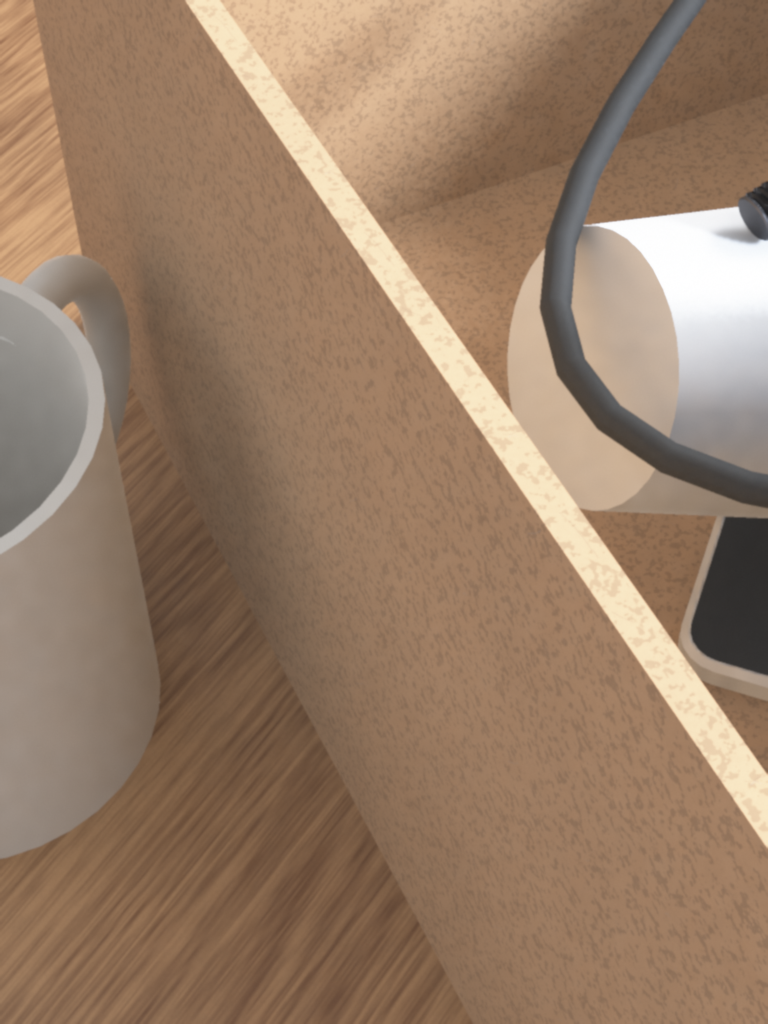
How far is the mug near (67, 558) from me, looking through this camera? No need to be exact. Tell me briefly.
The mug near (67, 558) sits 325 mm from the camera.
How far does the camera sit from the point at (640, 310)? No need to be exact. Use a full sentence.
Seen from the camera, the point at (640, 310) lies at a depth of 331 mm.
What's the camera depth reading for the point at (139, 159)? No need to be exact. Use a full sentence.
Along the camera's viewing axis, the point at (139, 159) is 357 mm out.
Let me know whether the point at (209, 911) is farther from the camera than 200 mm.
Yes
Camera distance of the point at (54, 619)? No need to be exact. Use a full sentence.
From where the picture was taken, the point at (54, 619) is about 332 mm away.
Tell me how far into the scene the point at (322, 580) sits, measured from the camera. No need to be exact. Tell me briefly.
The scene depth at the point at (322, 580) is 339 mm.
